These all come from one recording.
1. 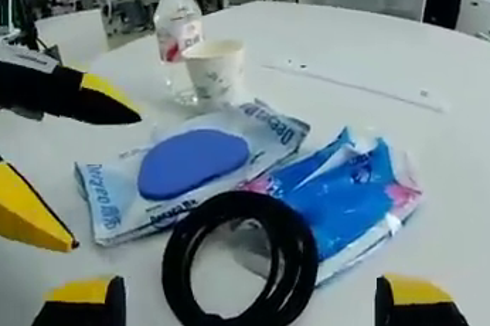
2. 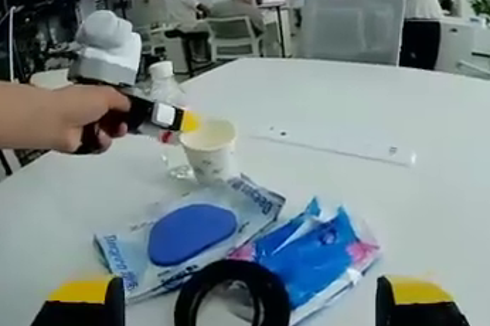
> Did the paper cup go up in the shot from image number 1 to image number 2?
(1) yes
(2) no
(2) no
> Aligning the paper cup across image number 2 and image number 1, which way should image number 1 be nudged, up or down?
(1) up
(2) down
(2) down
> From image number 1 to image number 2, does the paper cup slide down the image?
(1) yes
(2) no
(1) yes
